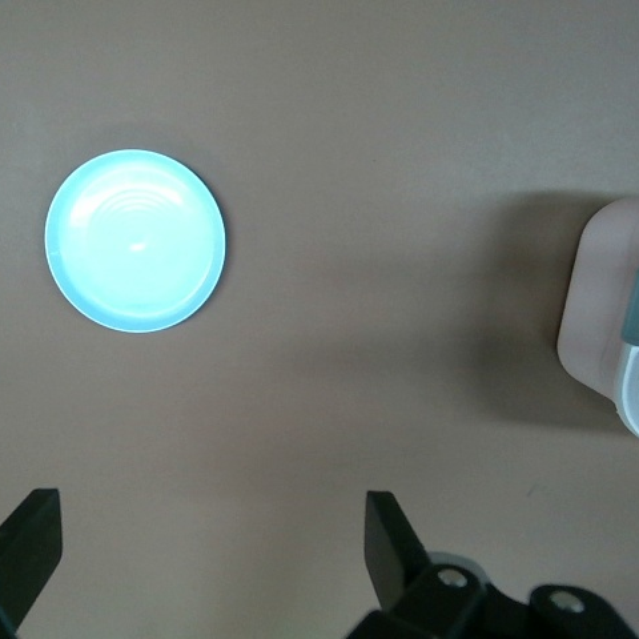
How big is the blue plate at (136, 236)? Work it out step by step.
True size ≈ 18.6 cm
Edges: (135, 151), (135, 332)
Size in pixels = 332 - 151 = 181 px
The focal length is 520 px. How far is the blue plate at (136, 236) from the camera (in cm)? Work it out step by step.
Distance = focal length * true size / size in pixels = 520 * 18.6 / 181 = 53.4 cm
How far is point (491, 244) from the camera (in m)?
0.544
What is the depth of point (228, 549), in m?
0.613
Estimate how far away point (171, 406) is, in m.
0.580
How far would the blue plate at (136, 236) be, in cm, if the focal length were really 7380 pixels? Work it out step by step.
Distance = focal length * true size / size in pixels = 7380 * 18.6 / 181 = 758.4 cm
